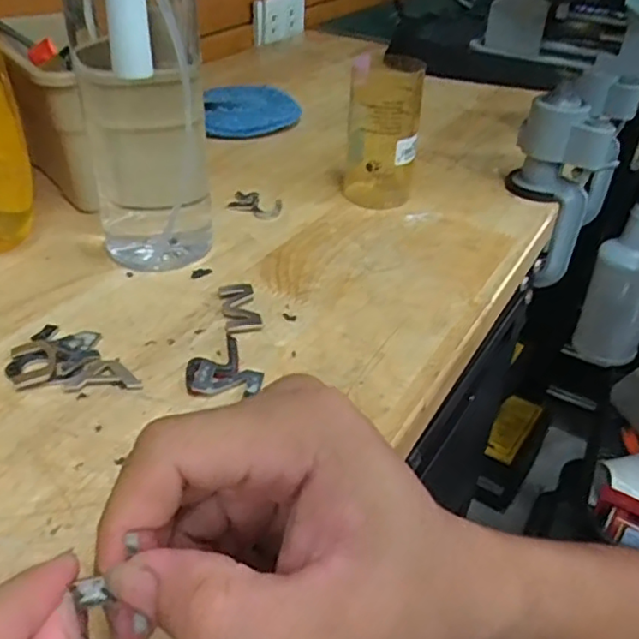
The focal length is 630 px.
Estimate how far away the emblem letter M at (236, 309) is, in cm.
35.6
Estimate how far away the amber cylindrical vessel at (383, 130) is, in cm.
45.2
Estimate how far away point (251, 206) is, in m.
0.46
